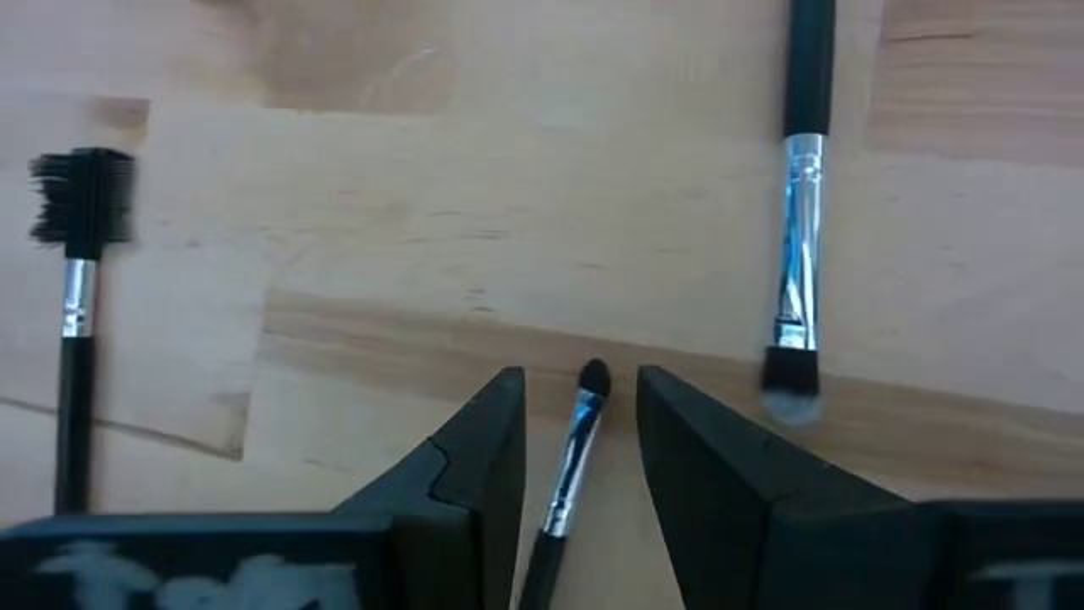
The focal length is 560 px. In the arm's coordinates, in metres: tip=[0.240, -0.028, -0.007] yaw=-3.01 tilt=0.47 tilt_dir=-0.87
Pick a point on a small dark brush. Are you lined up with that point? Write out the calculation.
Small dark brush: pixel (576, 444)
Where the gripper would land: (598, 390)
Error right in the image: about -0.005 m
Error up in the image: about -0.012 m
Image right, in the arm's axes = (cos(yaw), sin(yaw)) = (cos(-3.01), sin(-3.01)) = (-0.991, -0.131)
Image up, in the arm's axes = (-sin(yaw), cos(yaw)) = (0.131, -0.991)
Move = error right * image right + error up * image up = -0.005 * (-0.991, -0.131) + (-0.012) * (0.131, -0.991) = (0.003, 0.013) m
Target = tip + move = (0.240, -0.028) + (0.003, 0.013) = (0.243, -0.015) m
Distance to move = sqrt(0.003^2 + 0.013^2) = 0.013 m
Lined up (within 0.02 m)? 0.013 < 0.02, so yes
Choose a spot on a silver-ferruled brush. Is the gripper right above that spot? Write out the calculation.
Silver-ferruled brush: pixel (793, 255)
Where the gripper would land: (598, 390)
Error right in the image: about 0.039 m
Error up in the image: about 0.027 m
Image right, in the arm's axes = (cos(yaw), sin(yaw)) = (cos(-3.01), sin(-3.01)) = (-0.991, -0.131)
Image up, in the arm's axes = (-sin(yaw), cos(yaw)) = (0.131, -0.991)
Move = error right * image right + error up * image up = 0.039 * (-0.991, -0.131) + 0.027 * (0.131, -0.991) = (-0.035, -0.032) m
Target = tip + move = (0.240, -0.028) + (-0.035, -0.032) = (0.205, -0.060) m
Distance to move = sqrt((-0.035)^2 + (-0.032)^2) = 0.047 m
Lined up (within 0.02 m)? 0.047 >= 0.02, so no
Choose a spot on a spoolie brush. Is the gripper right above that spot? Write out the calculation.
Spoolie brush: pixel (71, 290)
Where the gripper would land: (598, 390)
Error right in the image: about -0.141 m
Error up in the image: about 0.022 m
Image right, in the arm's axes = (cos(yaw), sin(yaw)) = (cos(-3.01), sin(-3.01)) = (-0.991, -0.131)
Image up, in the arm's axes = (-sin(yaw), cos(yaw)) = (0.131, -0.991)
Move = error right * image right + error up * image up = -0.141 * (-0.991, -0.131) + 0.022 * (0.131, -0.991) = (0.143, -0.003) m
Target = tip + move = (0.240, -0.028) + (0.143, -0.003) = (0.383, -0.031) m
Distance to move = sqrt(0.143^2 + (-0.003)^2) = 0.143 m
Lined up (within 0.02 m)? 0.143 >= 0.02, so no
